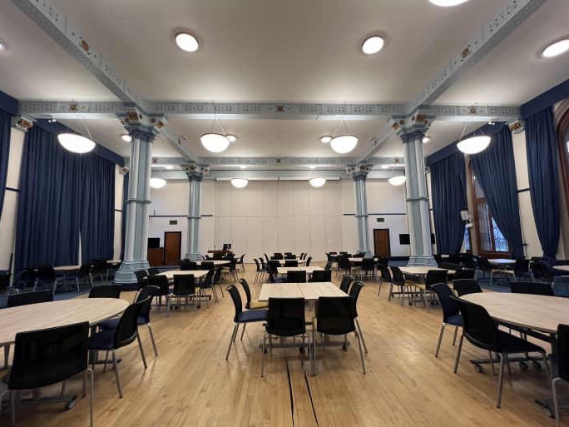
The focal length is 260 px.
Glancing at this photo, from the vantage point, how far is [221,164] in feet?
38.0

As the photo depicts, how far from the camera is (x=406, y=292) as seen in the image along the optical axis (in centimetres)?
571

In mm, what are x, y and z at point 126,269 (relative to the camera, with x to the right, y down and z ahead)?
(-3966, 1396, 6492)

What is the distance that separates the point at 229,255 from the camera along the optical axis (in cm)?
1041

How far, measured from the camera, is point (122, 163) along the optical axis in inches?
453

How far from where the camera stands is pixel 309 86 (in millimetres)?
6267

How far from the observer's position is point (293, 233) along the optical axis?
14.3 meters

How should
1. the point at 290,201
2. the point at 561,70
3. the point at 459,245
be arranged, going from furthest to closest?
the point at 290,201, the point at 459,245, the point at 561,70

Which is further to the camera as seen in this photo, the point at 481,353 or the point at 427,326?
the point at 427,326

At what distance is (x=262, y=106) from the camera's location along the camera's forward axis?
702cm

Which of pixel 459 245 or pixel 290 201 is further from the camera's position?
pixel 290 201

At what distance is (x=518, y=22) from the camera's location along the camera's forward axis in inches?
156

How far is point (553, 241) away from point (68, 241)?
46.1 ft

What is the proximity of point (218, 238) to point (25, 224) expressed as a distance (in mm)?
8000

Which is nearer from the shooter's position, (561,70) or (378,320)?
(378,320)

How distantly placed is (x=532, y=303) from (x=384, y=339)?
67.5 inches

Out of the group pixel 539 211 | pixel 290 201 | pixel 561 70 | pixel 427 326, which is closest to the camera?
pixel 427 326

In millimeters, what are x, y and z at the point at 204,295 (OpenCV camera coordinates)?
(-1891, 1925, 6099)

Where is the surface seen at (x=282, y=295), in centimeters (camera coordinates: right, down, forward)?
(-2, 99, 311)

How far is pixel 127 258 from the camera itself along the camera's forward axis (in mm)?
6585

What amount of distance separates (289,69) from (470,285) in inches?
206

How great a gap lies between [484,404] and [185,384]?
2674mm

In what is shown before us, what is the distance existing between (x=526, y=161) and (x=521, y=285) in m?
6.22
